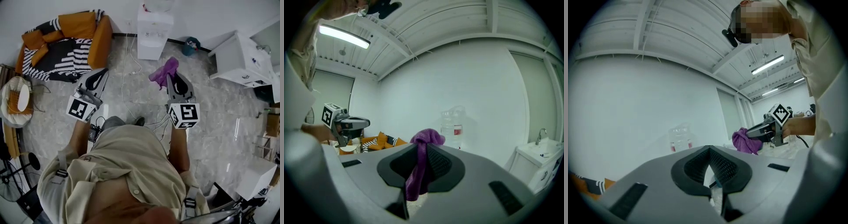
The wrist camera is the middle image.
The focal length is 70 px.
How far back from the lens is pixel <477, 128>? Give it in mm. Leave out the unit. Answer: 783
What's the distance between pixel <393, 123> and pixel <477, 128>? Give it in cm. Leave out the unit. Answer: 190
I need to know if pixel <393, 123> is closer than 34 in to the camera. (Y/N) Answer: N
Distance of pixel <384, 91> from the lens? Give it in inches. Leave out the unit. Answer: 89
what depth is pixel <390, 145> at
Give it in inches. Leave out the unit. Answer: 57
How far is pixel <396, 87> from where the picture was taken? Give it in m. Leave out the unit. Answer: 1.86
